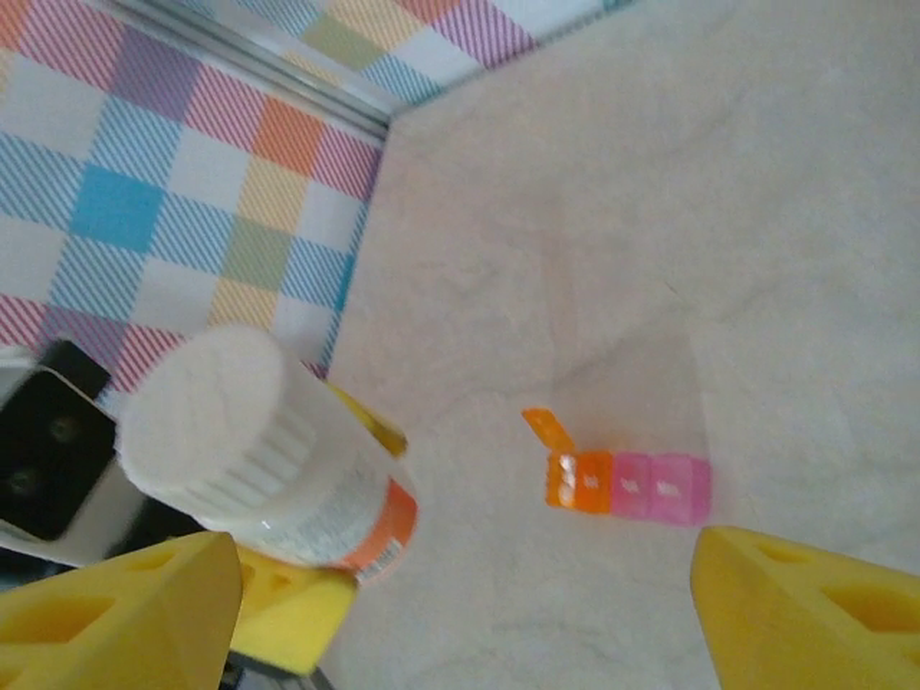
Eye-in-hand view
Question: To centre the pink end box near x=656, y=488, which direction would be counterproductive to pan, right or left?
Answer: Left.

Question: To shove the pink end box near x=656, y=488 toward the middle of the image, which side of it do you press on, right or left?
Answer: Right.

